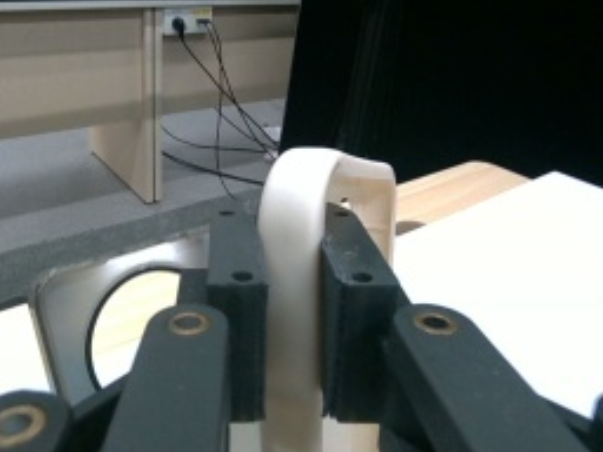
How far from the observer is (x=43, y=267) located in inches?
55.48

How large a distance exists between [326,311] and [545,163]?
1.26 meters

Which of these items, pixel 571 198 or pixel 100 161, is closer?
pixel 571 198

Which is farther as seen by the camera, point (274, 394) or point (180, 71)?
point (180, 71)

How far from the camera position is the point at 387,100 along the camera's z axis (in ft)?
4.89

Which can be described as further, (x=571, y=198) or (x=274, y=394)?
(x=571, y=198)

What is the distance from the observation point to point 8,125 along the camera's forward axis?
1.35 meters

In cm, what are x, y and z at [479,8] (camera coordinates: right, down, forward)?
(41.0, -51.0, 123.1)

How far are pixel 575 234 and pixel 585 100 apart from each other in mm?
722

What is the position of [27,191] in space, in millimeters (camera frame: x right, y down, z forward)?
(-1009, -125, 1765)

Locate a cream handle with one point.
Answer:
[326, 189]

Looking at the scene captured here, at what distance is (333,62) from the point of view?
4.833 ft

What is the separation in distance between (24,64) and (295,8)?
0.92 m

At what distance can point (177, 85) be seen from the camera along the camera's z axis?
1.62 metres

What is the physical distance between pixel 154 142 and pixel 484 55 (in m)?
1.02

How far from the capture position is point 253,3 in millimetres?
1633

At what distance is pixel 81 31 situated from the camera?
4.444 ft

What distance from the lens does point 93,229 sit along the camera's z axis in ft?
5.26
